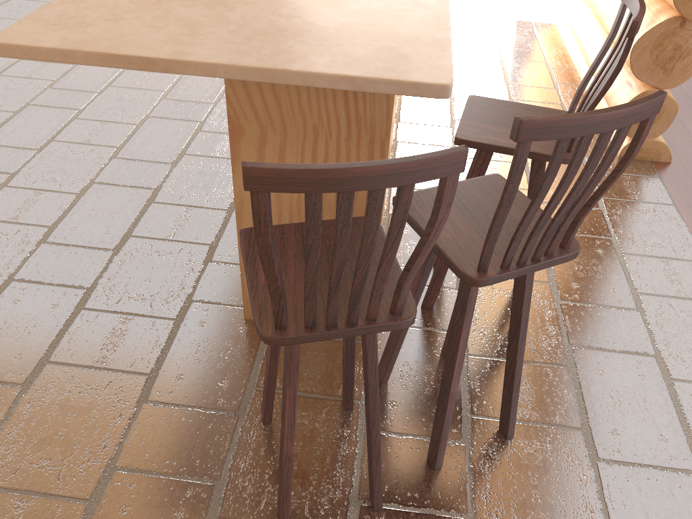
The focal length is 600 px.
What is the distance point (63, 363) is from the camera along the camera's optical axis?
7.63ft

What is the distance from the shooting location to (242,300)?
8.17 feet

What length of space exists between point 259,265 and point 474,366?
1232 mm

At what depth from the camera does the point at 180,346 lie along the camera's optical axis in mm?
2422

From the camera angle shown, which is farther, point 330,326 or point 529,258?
point 529,258

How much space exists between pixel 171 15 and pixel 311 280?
3.30 feet

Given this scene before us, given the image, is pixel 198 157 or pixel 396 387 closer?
pixel 396 387

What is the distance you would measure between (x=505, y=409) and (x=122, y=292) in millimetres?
1682

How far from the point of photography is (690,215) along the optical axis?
11.0 feet

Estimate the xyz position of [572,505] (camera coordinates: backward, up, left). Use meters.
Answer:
(-1.97, -0.81, -0.75)

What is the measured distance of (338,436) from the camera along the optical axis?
213cm

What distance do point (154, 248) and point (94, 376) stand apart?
79cm

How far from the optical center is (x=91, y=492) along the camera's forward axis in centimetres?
193

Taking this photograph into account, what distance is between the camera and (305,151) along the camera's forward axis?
2010 millimetres

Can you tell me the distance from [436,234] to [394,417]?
118cm

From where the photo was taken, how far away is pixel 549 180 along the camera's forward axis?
1320mm

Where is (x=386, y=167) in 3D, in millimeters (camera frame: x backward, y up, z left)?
(-1029, 157, -69)

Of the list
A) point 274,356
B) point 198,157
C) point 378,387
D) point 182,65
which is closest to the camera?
point 182,65

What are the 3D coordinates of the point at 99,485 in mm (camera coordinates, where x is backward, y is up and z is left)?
(-1947, -734, 802)

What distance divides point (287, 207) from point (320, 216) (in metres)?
1.10

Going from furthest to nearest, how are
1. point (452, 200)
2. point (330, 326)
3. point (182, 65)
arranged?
point (182, 65) > point (330, 326) > point (452, 200)

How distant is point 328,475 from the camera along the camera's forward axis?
202 centimetres

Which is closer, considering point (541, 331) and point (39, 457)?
point (39, 457)
